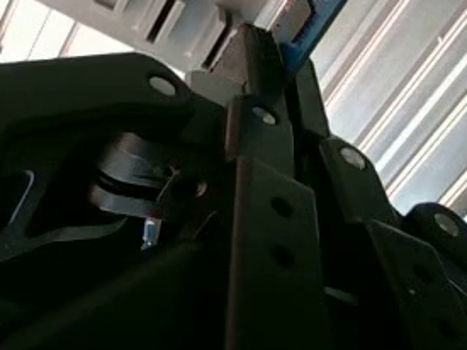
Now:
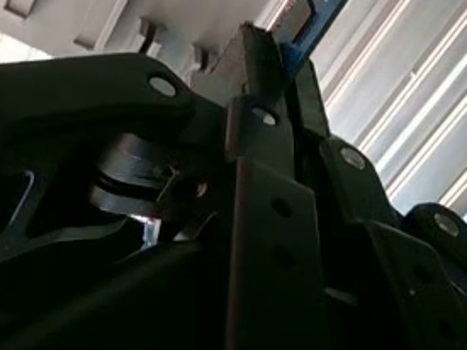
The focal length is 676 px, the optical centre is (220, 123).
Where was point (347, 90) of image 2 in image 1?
[372, 56]
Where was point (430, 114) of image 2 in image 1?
[458, 80]
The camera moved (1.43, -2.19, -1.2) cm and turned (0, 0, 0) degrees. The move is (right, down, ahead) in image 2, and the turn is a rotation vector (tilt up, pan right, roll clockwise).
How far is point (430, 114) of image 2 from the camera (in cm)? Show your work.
Match in image 1: (458, 80)
Lens distortion: small
Without the rotation = (458, 80) rotated by (0, 0, 0) degrees = (458, 80)
Disparity in y = 80 - 114 = -34 px
Pixels from centre = 80 - 123 = -43 px
Depth = (focal length * move down - pixels from centre * move ahead) / disparity = (676 * (-2.19) - (-43) * (-1.2)) / (-34) = (-1480.44 - 51.6) / (-34) = -1532.04 / (-34) = 45.1 cm
